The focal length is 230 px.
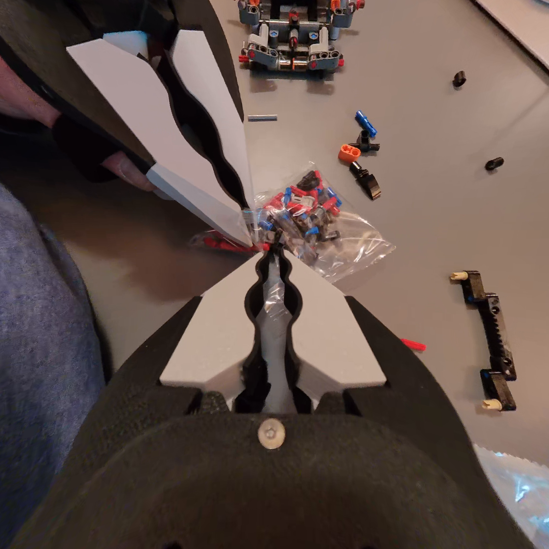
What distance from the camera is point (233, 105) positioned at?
0.393 ft

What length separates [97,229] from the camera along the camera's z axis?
6.52 inches

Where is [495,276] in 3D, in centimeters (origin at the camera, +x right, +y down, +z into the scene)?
(15.6, 0.2, 16.3)

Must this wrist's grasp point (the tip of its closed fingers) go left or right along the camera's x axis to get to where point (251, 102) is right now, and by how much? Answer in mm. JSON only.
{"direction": "left", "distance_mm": 19}

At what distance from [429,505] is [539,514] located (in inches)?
5.73

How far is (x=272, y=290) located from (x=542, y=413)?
187 millimetres

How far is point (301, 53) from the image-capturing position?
194 mm

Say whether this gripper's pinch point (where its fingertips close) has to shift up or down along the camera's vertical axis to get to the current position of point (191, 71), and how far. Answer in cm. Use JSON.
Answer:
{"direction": "up", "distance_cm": 7.8}

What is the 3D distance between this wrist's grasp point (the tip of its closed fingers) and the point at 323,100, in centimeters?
14.2

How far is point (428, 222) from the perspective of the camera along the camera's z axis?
171 mm

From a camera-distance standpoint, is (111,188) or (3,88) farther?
(111,188)

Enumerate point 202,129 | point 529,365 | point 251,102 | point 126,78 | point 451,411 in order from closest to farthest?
point 451,411 → point 126,78 → point 202,129 → point 529,365 → point 251,102

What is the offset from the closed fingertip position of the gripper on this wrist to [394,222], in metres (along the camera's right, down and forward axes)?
(0.088, -0.023, 0.018)

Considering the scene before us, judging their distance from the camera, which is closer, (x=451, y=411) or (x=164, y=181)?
(x=451, y=411)

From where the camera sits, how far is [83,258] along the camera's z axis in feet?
0.528

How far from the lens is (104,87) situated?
8.4 cm

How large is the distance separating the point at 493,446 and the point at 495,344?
61 mm

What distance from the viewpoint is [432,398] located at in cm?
6.0

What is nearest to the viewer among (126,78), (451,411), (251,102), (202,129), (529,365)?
(451,411)

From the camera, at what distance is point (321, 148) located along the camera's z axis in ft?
0.601

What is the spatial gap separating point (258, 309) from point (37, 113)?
0.439 ft

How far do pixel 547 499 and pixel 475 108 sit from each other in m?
0.262

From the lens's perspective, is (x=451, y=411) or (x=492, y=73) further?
(x=492, y=73)

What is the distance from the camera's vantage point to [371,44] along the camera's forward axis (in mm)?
205

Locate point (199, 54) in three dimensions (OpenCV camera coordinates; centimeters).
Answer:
(-3.5, -10.2, 10.7)

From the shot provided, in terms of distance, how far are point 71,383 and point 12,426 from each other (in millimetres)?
25

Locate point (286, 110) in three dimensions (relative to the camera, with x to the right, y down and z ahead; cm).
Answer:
(1.0, -13.5, 19.0)
